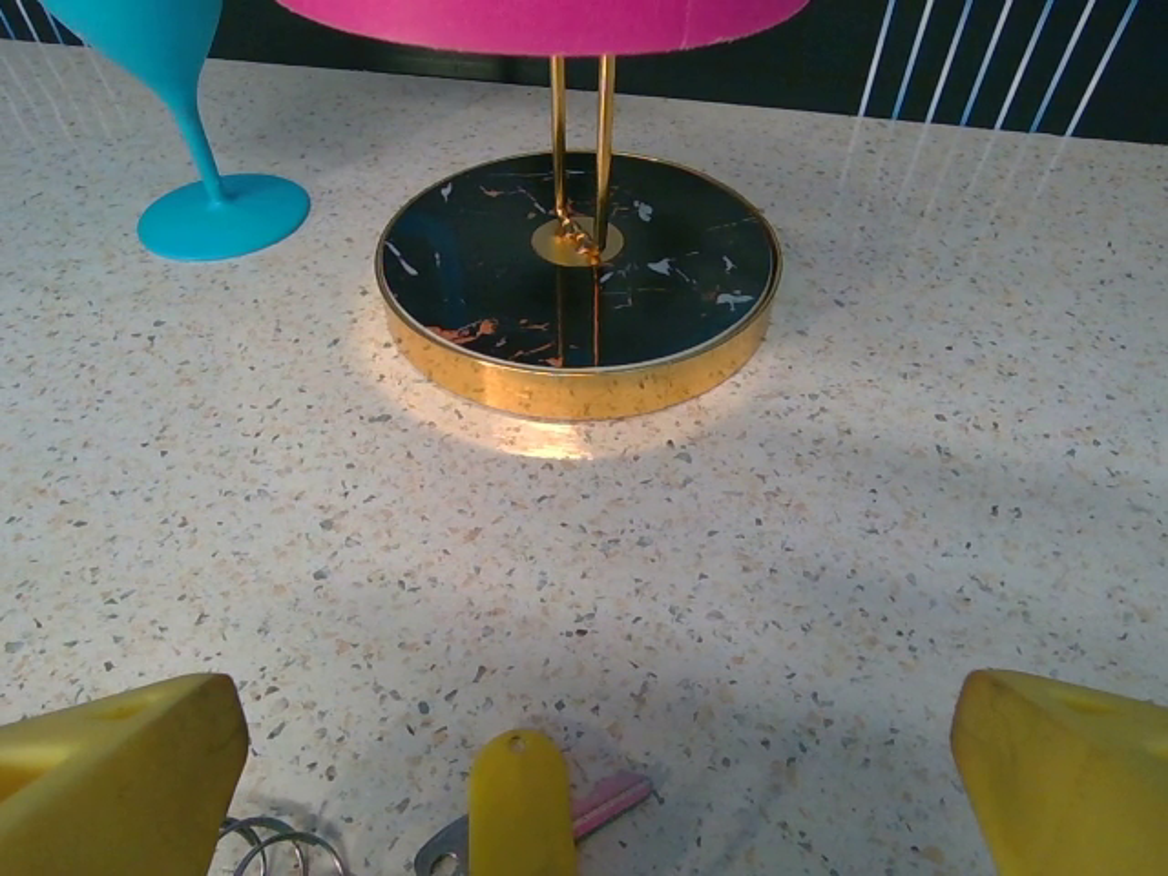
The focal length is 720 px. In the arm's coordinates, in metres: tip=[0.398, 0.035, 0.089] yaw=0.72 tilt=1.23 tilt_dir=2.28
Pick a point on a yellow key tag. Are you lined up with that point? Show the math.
Yellow key tag: at (521, 807)
Going straight down, the gripper lands at: (588, 872)
Offset right in the picture ≈ -0.014 m
Offset up in the picture ≈ 0.011 m
Picture right, in the arm's axes = (cos(yaw), sin(yaw)) = (cos(0.72), sin(0.72)) = (0.752, 0.659)
Picture up, in the arm's axes = (-sin(yaw), cos(yaw)) = (-0.659, 0.752)
Move = offset right · picture right + offset up · picture up = -0.014 · (0.752, 0.659) + 0.011 · (-0.659, 0.752) = (-0.018, -0.001) m
New position = tip + move = (0.398, 0.035) + (-0.018, -0.001) = (0.380, 0.034) m
Distance to move = √((-0.018)² + (-0.001)²) = 0.018 m
Lined up (within 0.02 m)? 0.018 < 0.02, so yes
